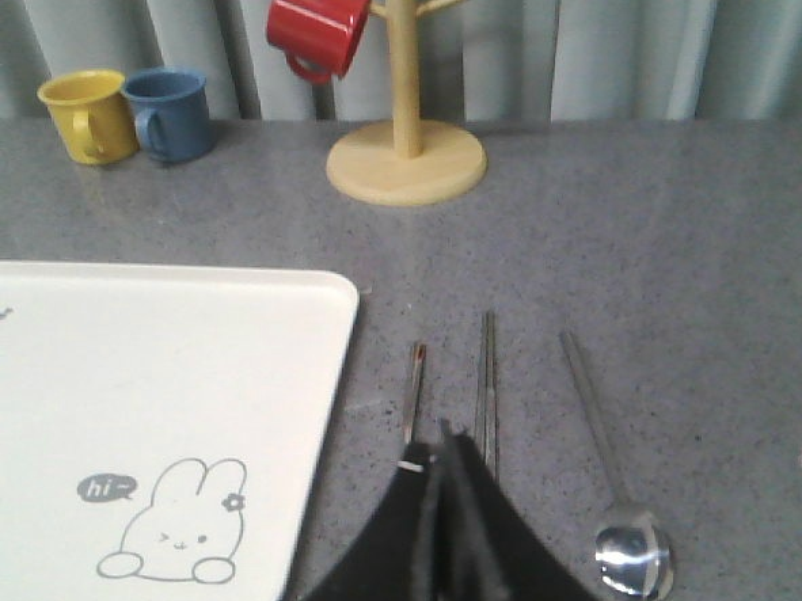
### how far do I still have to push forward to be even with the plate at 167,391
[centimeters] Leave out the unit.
26.8

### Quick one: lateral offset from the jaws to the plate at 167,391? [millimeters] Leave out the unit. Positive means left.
+166

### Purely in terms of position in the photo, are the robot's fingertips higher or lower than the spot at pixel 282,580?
higher

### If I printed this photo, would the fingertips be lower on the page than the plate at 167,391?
yes

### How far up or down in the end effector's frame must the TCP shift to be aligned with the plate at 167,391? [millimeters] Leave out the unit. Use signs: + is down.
+121

